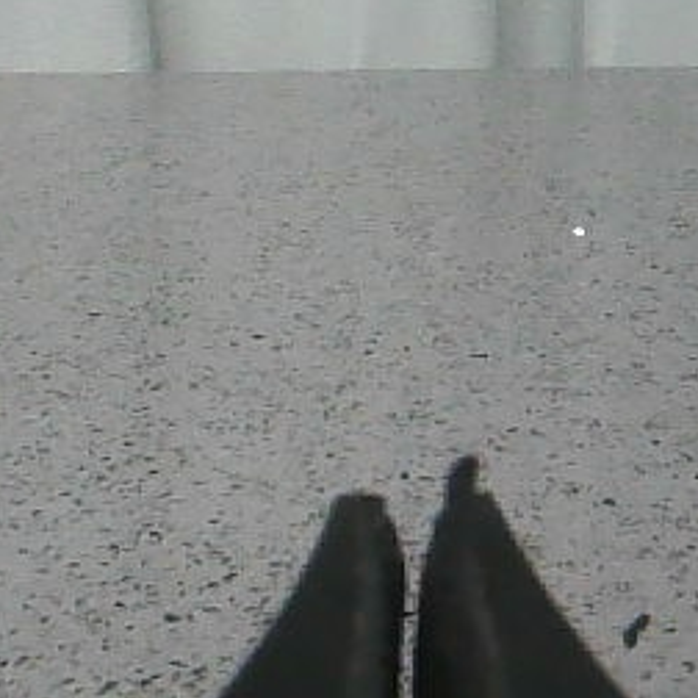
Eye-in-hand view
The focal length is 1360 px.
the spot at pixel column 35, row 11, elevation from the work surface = 1.1 in.
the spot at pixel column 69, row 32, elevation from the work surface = 0.7 in.
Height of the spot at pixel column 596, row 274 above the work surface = 0.0 in.
